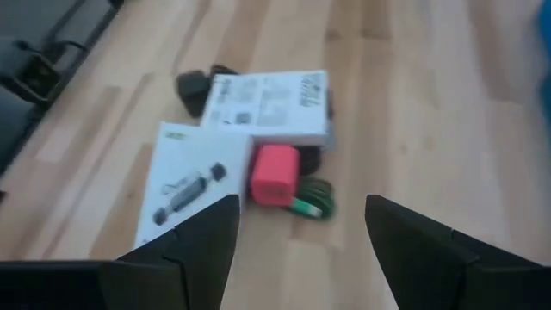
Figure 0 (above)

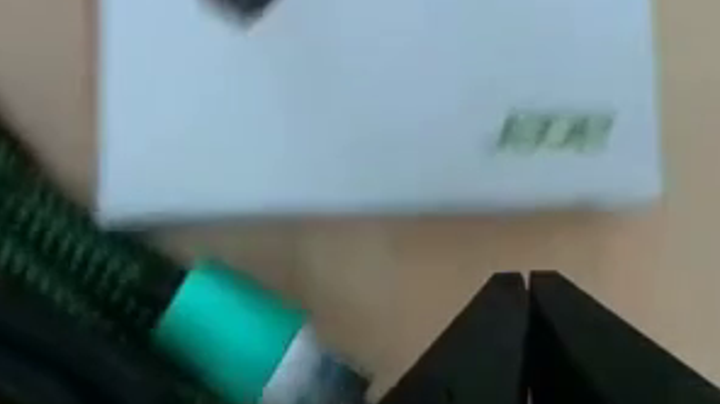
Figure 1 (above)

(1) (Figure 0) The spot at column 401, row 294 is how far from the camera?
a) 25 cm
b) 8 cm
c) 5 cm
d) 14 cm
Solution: b
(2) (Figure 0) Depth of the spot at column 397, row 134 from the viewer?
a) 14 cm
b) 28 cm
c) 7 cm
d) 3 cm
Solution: b
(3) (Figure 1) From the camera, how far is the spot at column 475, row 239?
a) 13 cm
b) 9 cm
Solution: a
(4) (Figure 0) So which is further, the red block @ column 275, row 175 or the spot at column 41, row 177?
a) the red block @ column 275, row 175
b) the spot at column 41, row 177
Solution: b
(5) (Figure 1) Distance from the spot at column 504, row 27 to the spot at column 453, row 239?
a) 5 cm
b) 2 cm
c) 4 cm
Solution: c
